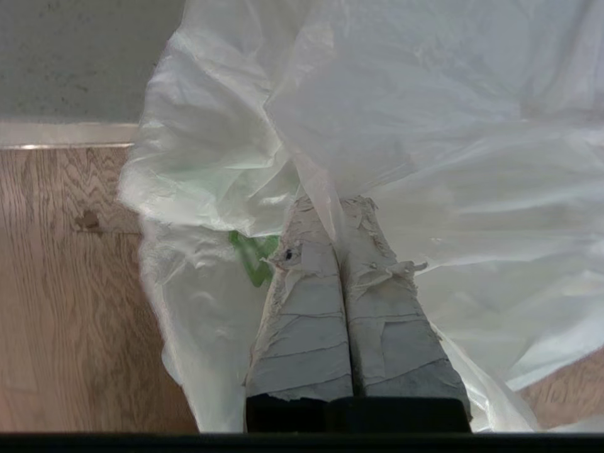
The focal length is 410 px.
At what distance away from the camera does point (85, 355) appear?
0.69 m

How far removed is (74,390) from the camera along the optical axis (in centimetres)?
71.5

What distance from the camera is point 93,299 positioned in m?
0.65

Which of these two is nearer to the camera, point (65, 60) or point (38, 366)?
point (65, 60)

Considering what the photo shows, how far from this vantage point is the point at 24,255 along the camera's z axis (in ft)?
2.20

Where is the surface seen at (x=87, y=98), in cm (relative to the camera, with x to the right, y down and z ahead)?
(-16.1, -9.6, 30.1)

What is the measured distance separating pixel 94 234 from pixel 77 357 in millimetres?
235

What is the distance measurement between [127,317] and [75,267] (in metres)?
0.12

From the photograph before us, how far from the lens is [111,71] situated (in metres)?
0.32

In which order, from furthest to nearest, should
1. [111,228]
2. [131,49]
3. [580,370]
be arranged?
[111,228]
[580,370]
[131,49]

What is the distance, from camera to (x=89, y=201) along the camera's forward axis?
0.62 metres

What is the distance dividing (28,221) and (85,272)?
5.10 inches

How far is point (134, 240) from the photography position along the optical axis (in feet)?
1.99

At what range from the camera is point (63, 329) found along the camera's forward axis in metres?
0.69

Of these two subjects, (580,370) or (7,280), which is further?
(7,280)

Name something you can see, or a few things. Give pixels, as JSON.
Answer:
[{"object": "trash bag", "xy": [460, 157]}]

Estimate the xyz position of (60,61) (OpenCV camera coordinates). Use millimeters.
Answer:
(-169, -115, 279)

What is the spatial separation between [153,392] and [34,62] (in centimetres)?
56.6
